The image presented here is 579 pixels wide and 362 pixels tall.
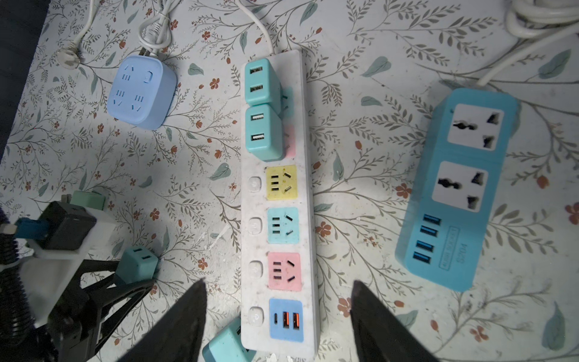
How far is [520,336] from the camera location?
169mm

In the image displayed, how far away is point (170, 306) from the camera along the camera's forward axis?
0.272 metres

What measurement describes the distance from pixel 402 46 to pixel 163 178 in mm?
350

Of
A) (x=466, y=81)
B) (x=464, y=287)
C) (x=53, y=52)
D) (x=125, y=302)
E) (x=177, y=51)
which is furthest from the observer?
(x=53, y=52)

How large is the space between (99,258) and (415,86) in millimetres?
492

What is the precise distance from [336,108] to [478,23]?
0.158 metres

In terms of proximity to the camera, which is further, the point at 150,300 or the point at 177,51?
the point at 177,51

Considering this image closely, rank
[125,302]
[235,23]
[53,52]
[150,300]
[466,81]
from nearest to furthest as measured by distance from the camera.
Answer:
1. [466,81]
2. [125,302]
3. [150,300]
4. [235,23]
5. [53,52]

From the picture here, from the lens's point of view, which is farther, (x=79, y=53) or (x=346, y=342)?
(x=79, y=53)

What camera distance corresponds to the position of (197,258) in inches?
10.63

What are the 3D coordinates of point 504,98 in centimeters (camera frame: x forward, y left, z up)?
(16.9, -18.8, 6.1)

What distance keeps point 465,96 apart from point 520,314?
17.8cm

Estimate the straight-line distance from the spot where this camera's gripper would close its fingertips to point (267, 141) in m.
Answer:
0.115

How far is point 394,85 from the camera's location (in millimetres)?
225

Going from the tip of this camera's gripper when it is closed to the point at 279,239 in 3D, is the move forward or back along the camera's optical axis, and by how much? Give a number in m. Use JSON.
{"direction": "forward", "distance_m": 0.116}

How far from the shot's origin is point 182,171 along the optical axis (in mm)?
295

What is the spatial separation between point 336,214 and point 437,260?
0.092 metres

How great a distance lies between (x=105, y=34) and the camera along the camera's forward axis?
393mm

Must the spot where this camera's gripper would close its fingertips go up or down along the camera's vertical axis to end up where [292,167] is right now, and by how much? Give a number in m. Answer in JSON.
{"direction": "up", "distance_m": 0.059}

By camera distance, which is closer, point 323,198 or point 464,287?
point 464,287

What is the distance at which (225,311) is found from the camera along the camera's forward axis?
0.816 feet

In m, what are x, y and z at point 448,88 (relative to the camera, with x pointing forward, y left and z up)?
(0.209, -0.175, 0.084)

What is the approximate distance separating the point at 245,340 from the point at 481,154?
269mm

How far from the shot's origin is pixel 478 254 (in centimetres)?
16.1

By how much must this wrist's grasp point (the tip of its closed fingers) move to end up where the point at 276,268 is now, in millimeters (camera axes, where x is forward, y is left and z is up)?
(113, 1, -38)

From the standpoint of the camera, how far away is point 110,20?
0.393 metres

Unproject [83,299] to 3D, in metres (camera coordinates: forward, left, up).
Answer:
(0.201, 0.194, -0.115)
